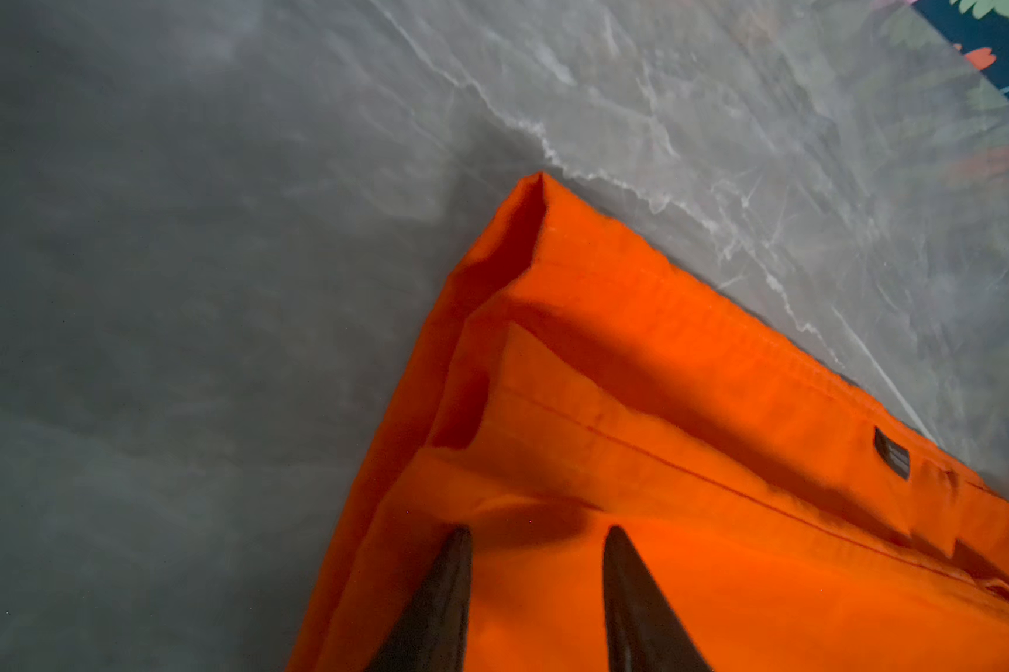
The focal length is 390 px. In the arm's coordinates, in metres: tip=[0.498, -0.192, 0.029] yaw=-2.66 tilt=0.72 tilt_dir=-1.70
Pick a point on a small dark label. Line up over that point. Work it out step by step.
Small dark label: at (895, 455)
Going straight down, the gripper lands at: (523, 541)
Error right in the picture ≈ 0.203 m
Error up in the picture ≈ 0.001 m
Picture right, in the arm's axes = (cos(yaw), sin(yaw)) = (cos(-2.66), sin(-2.66)) = (-0.886, -0.463)
Picture up, in the arm's axes = (-sin(yaw), cos(yaw)) = (0.463, -0.886)
Move = error right × picture right + error up × picture up = 0.203 × (-0.886, -0.463) + 0.001 × (0.463, -0.886) = (-0.179, -0.095) m
New position = tip + move = (0.498, -0.192) + (-0.179, -0.095) = (0.319, -0.287) m
Length of the move = √((-0.179)² + (-0.095)²) = 0.203 m
Lined up before moving (within 0.02 m)? 0.203 ≥ 0.02, so no
